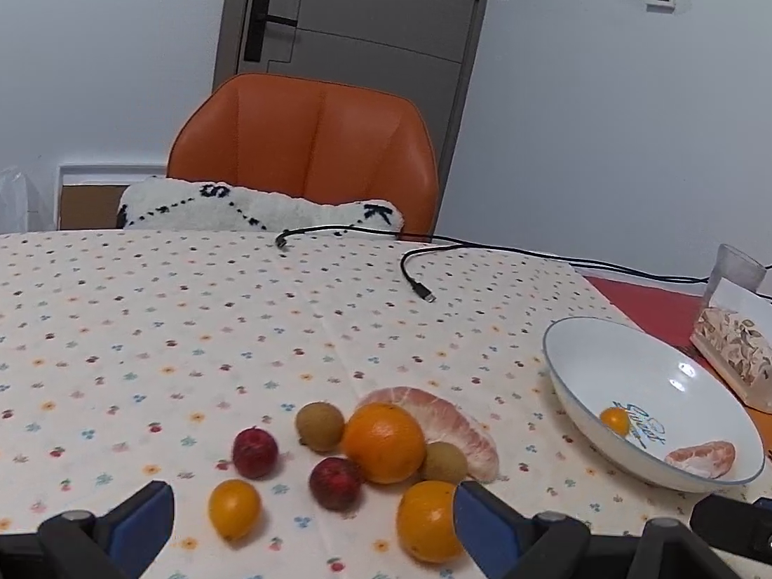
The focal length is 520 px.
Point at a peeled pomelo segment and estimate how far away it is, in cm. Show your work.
Pixel: (440, 420)
Opposite edges: (381, 388), (499, 462)
Apparent size = √((499 − 381)² + (462 − 388)²) = 139 px
True size ≈ 8.2 cm
Depth = focal length × true size / apparent size = 520 × 8.2 / 139 = 30.7 cm
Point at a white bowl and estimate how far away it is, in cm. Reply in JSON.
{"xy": [600, 363], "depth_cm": 40.0}
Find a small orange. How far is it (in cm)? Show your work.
Pixel: (382, 439)
Opposite edges: (358, 465), (412, 417)
Apparent size = √((412 − 358)² + (465 − 417)²) = 72 px
True size ≈ 3.6 cm
Depth = focal length × true size / apparent size = 520 × 3.6 / 72 = 26.0 cm
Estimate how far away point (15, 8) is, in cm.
114.2
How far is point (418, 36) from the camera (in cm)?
151.1
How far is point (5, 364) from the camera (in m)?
0.299
